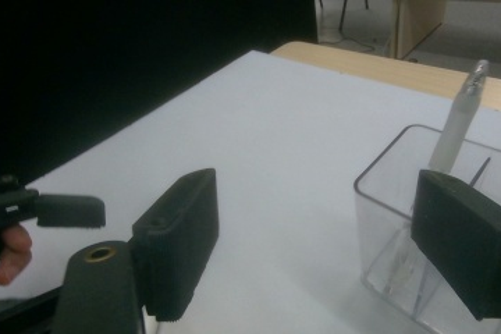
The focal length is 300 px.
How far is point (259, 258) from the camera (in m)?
0.245
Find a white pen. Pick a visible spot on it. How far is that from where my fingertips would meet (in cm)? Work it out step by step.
Where the fingertips would meet: pixel (311, 184), depth ≈ 11.2 cm
White pen: pixel (466, 100), depth ≈ 14.6 cm
Ahead = object depth − fingertip depth = 14.6 − 11.2 = 3.4 cm
Right of the fingertips ≈ 7.8 cm
Down from the fingertips ≈ -3.9 cm
Straight-line distance = √(ahead² + right² + down²) = √(3.4² + 7.8² + (-3.9)²) = 9.4 cm
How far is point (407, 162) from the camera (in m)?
0.180
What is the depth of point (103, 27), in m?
0.767
